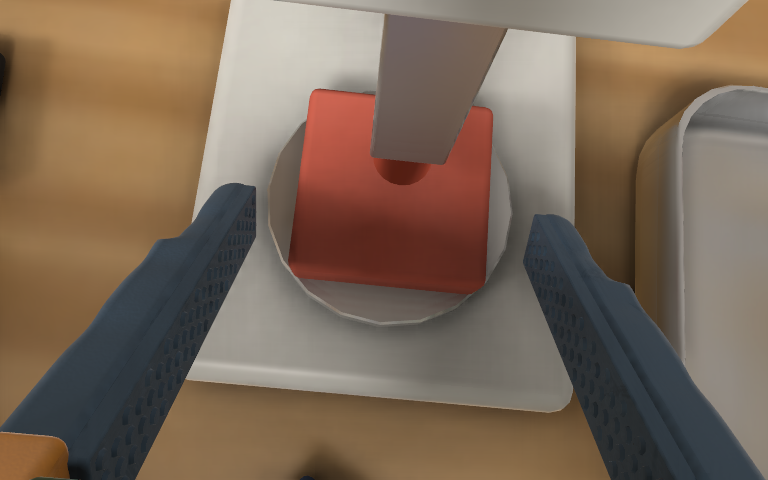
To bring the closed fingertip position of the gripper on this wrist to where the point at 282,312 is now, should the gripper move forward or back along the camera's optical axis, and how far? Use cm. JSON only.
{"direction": "forward", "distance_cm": 2.2}

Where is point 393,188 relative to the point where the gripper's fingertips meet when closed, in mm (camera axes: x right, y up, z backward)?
(0, 11, -5)

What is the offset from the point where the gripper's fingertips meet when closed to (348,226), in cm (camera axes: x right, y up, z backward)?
(-1.3, 0.0, -0.1)

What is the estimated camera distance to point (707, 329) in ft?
0.741

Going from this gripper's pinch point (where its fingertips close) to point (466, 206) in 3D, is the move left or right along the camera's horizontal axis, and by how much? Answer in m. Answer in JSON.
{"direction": "right", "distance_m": 0.023}

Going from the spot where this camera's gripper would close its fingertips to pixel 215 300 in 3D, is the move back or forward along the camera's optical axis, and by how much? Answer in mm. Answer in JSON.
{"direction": "back", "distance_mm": 38}

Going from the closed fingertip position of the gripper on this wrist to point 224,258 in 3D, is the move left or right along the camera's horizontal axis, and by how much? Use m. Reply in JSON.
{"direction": "left", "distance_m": 0.041}

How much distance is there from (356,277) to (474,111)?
0.065m

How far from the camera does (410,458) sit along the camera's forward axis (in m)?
0.210

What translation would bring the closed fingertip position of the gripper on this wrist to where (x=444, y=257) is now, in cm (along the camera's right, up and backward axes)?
(1.5, -1.0, -0.1)

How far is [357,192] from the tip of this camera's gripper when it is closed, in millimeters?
15

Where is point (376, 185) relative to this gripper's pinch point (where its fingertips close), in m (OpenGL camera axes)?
(-0.005, 0.012, -0.005)

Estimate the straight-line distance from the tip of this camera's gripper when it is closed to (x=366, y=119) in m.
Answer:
0.036

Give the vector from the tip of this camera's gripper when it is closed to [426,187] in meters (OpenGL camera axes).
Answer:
(0.010, 0.012, -0.006)

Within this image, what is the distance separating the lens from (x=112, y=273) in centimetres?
21.9

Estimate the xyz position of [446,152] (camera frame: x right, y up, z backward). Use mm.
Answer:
(14, 19, -125)

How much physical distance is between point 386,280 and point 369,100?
0.058m

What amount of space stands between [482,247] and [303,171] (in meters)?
0.059

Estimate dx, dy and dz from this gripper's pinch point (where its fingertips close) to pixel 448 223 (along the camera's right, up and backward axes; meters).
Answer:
(0.017, 0.001, -0.003)

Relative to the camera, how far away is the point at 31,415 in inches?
3.12
